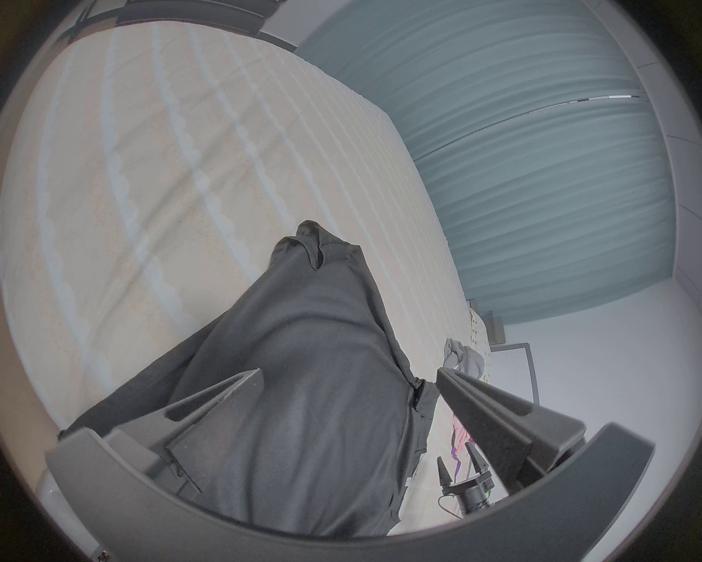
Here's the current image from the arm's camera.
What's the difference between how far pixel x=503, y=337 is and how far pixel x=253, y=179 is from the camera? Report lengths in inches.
Depth difference is 47.4 in.
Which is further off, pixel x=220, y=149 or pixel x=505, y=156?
My answer is pixel x=505, y=156.
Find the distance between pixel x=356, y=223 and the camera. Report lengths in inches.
I'd say 13.1 in.
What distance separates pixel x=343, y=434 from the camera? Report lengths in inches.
Close to 8.0 in.
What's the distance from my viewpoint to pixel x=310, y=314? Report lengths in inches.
Depth: 8.3 in.
